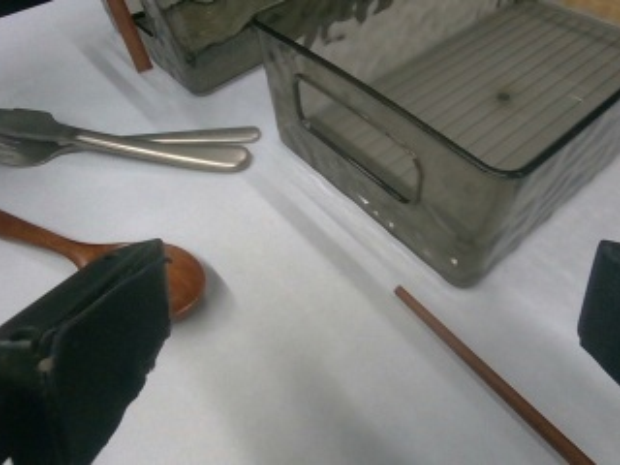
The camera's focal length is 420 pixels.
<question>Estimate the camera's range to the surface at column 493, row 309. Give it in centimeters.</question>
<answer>Roughly 18.3 cm from the viewpoint.</answer>
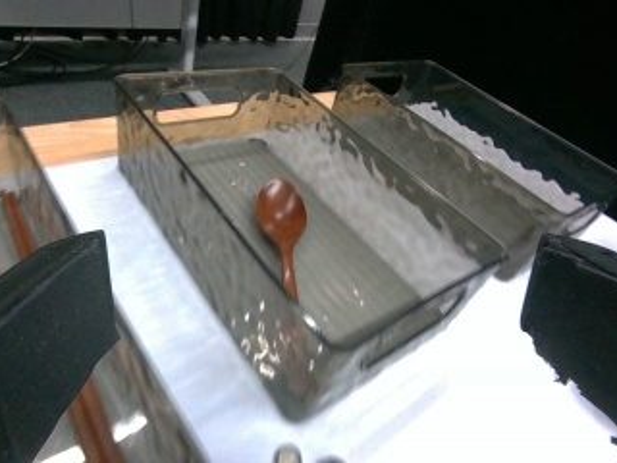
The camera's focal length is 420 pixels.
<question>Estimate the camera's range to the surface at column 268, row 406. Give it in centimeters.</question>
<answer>Roughly 22.9 cm from the viewpoint.</answer>
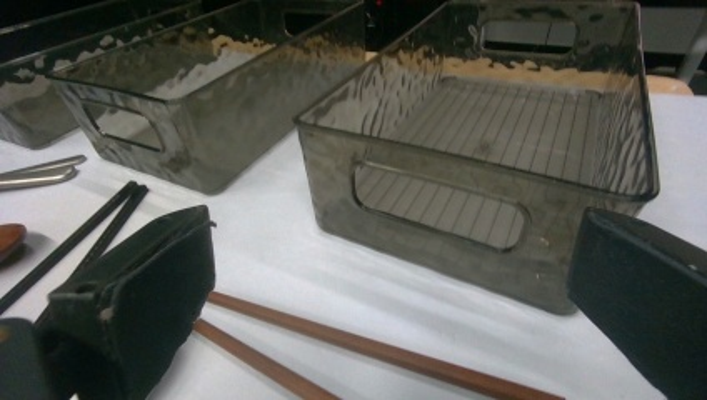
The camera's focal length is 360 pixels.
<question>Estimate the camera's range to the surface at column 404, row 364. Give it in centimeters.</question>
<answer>Roughly 16.1 cm from the viewpoint.</answer>
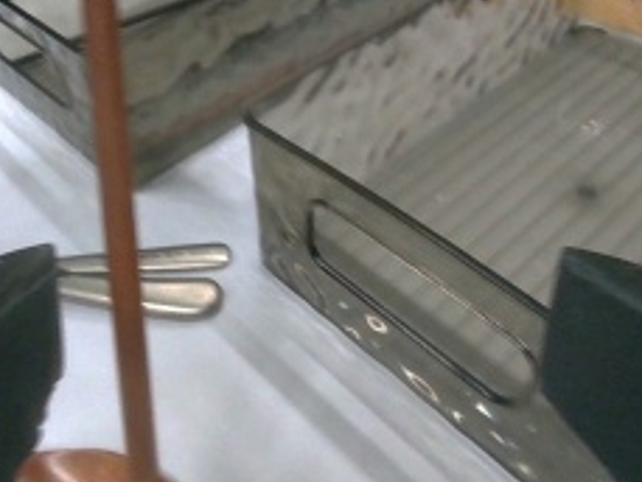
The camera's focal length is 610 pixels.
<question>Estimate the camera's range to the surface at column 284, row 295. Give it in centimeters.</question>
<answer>Roughly 24.5 cm from the viewpoint.</answer>
